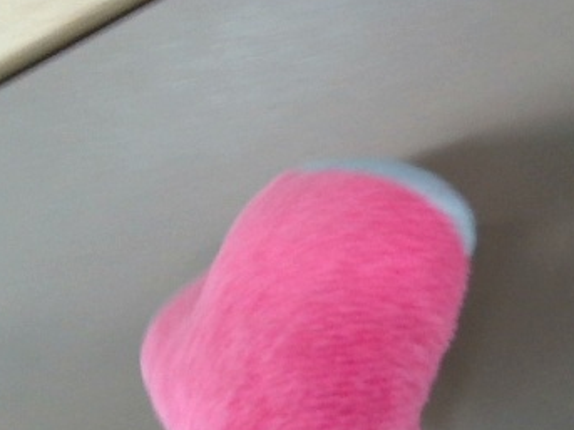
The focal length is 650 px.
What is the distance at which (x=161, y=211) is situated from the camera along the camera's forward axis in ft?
0.92

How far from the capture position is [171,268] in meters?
0.28

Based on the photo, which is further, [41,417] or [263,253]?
[41,417]

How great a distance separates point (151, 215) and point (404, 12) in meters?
0.13

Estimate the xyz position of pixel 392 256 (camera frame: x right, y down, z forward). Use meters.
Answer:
(0.022, 0.009, 0.136)

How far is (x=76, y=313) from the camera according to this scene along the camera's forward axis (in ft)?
1.00

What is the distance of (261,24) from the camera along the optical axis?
0.25 m

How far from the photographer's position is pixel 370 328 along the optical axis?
4.94 inches

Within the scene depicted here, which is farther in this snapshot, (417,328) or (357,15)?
(357,15)

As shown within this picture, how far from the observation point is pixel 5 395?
0.33 meters

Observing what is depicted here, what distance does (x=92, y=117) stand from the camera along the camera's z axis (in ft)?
0.92

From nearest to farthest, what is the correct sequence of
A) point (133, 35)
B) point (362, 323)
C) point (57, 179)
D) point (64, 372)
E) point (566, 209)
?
point (362, 323), point (566, 209), point (133, 35), point (57, 179), point (64, 372)

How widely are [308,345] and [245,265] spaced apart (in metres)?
0.03

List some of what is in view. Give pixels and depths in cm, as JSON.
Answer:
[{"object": "cloth", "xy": [317, 373], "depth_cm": 12.0}]

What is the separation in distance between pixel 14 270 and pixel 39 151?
56mm

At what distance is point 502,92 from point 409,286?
0.424 ft

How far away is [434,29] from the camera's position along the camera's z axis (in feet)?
0.77

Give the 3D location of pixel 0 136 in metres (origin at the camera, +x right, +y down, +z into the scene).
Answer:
(-0.117, -0.031, 0.294)
